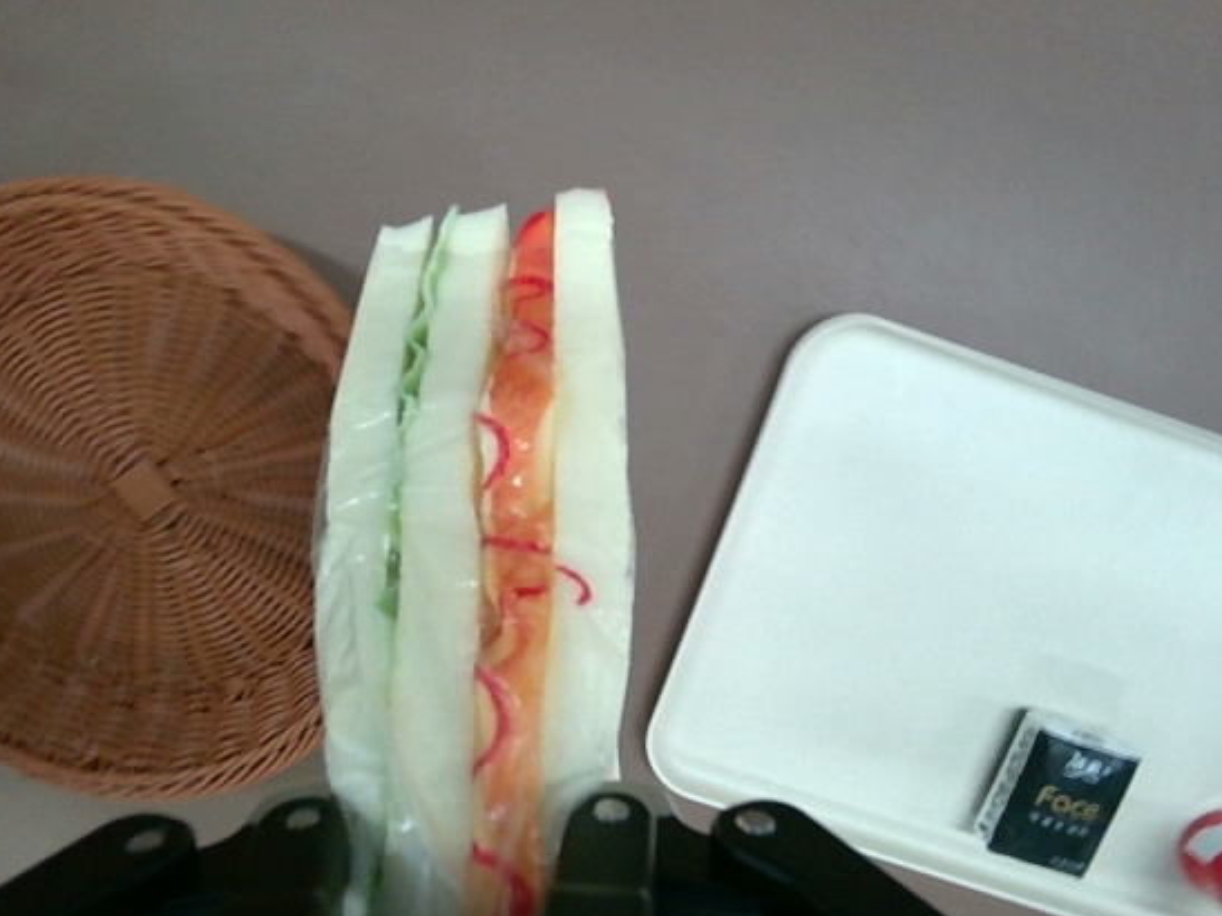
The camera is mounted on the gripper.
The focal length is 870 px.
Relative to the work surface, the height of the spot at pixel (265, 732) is 4.1cm.
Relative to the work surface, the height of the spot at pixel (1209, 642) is 0.0cm.
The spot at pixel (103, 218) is 5.0cm above the work surface.
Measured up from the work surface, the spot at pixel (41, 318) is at 1.7cm.
